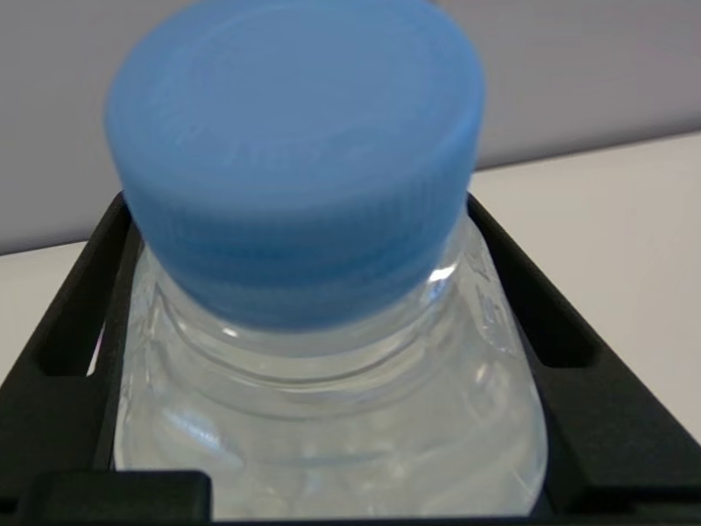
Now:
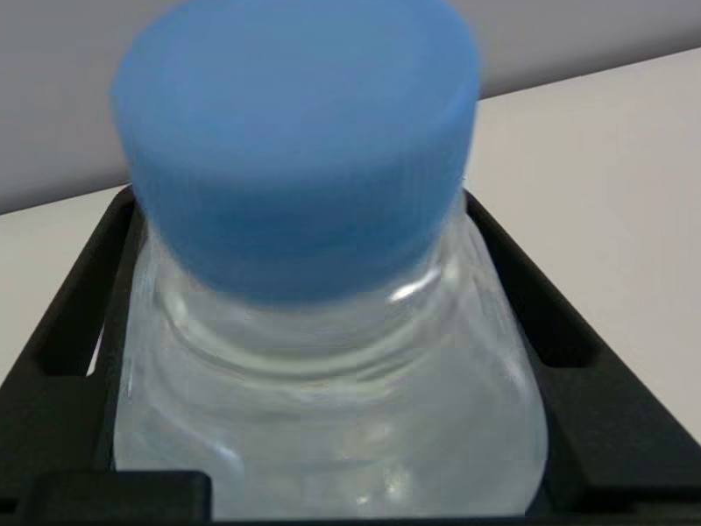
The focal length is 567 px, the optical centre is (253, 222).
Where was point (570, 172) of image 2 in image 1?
[558, 245]
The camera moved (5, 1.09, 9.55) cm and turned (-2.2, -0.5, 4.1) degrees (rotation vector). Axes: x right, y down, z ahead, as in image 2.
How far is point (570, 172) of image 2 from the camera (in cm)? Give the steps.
Same point in image 1: (558, 245)
Lens distortion: small
Without the rotation = (558, 245) rotated by (2.2, 0.5, -4.1) degrees = (564, 201)
Disparity in y = 201 − 172 = 29 px
Pixels from centre = 201 − 222 = -21 px
Depth = (focal length × move down − pixels from centre × move ahead) ÷ disparity = (567 × 1.09 − (-21) × 9.55) ÷ 29 = (618.03 − (-200.55)) ÷ 29 = 818.58 ÷ 29 = 28.2 cm
